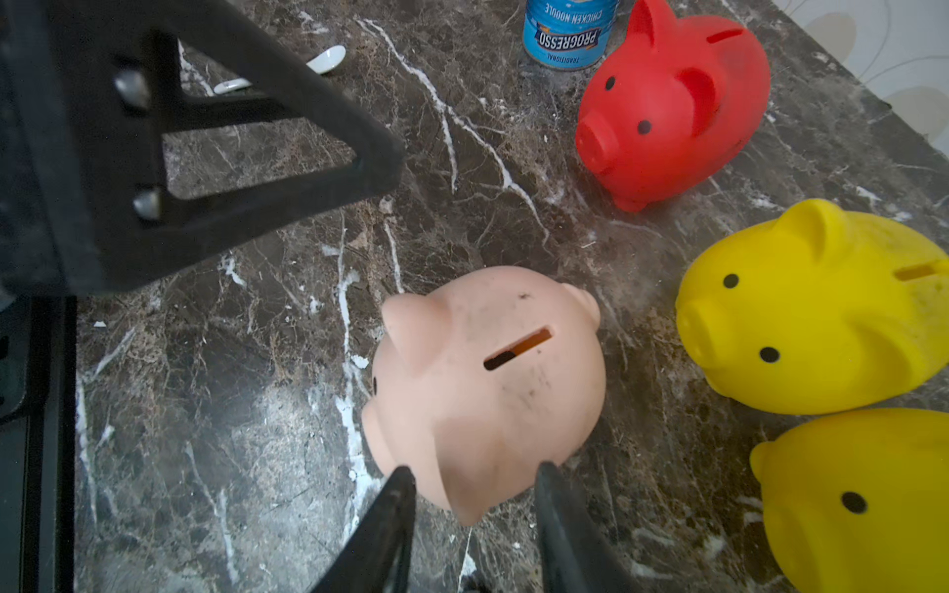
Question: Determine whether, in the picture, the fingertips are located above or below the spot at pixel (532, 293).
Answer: below

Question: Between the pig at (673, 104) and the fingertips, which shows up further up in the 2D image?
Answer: the pig at (673, 104)

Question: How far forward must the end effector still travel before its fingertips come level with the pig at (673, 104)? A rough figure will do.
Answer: approx. 15 centimeters

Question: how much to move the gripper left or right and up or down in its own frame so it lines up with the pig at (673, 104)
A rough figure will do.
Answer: right: 11 centimeters; up: 9 centimeters

